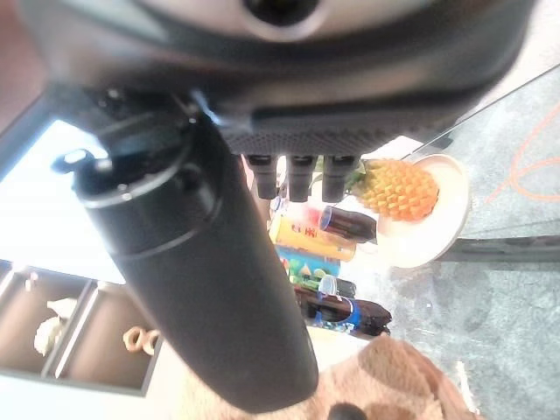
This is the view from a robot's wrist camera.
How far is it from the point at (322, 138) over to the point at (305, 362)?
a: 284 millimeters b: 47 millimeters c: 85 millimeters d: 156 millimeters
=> c: 85 millimeters
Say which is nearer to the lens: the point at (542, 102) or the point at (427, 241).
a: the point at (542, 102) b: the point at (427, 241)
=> b: the point at (427, 241)
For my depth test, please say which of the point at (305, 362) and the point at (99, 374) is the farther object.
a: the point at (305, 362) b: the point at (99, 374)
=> b: the point at (99, 374)
